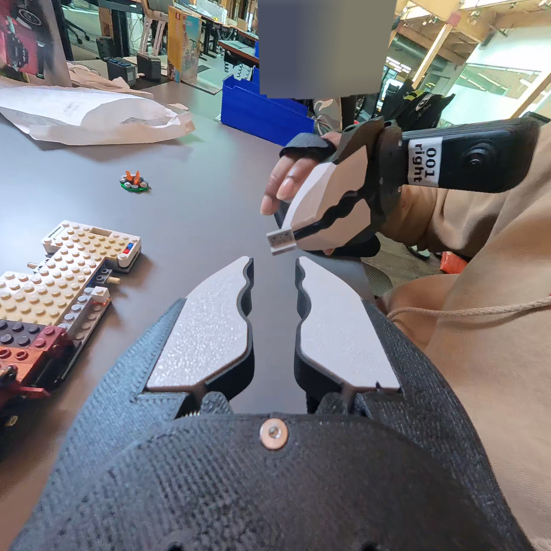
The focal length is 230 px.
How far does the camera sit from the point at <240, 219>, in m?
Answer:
~0.337 metres.
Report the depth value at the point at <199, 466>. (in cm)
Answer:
~4.5 centimetres.
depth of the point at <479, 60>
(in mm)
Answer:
~4625 millimetres.
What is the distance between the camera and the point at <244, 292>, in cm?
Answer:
~9.8 centimetres.
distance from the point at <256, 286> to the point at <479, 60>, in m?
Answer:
~7.386 metres.
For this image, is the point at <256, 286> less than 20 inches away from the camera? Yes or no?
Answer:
Yes.
